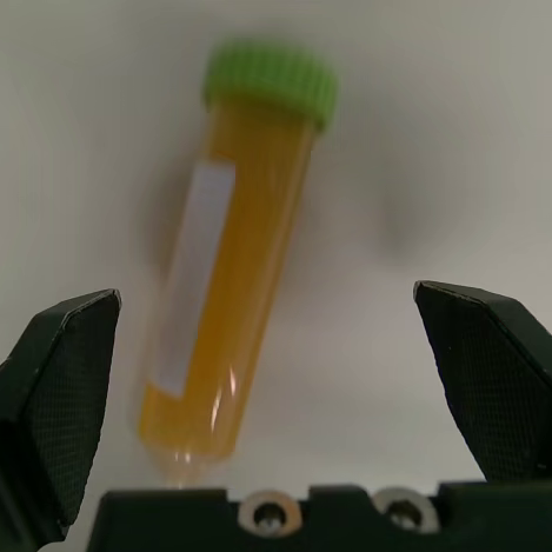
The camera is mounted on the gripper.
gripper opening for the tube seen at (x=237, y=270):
2.7 centimetres
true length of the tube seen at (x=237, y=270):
10.9 centimetres
